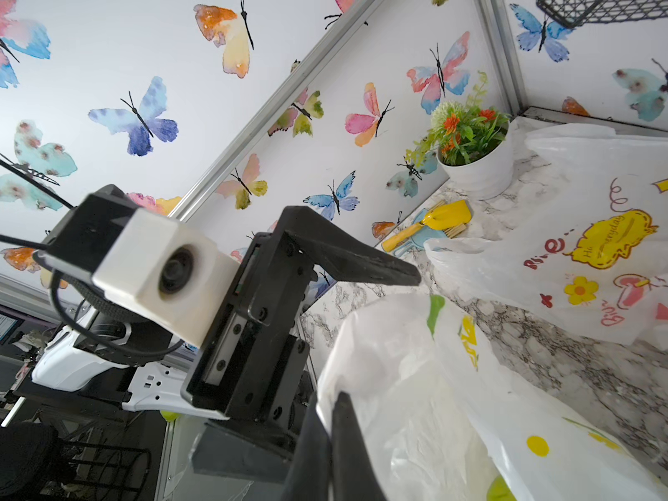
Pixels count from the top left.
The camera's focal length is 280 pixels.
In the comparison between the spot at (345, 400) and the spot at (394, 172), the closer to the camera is the spot at (345, 400).
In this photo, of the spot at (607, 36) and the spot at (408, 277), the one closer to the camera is the spot at (408, 277).
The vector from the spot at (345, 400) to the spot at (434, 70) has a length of 27.4 inches.
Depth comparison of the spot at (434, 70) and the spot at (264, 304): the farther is the spot at (434, 70).
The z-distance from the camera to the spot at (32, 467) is 63.8 inches.
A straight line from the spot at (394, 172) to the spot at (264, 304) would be 24.8 inches long.
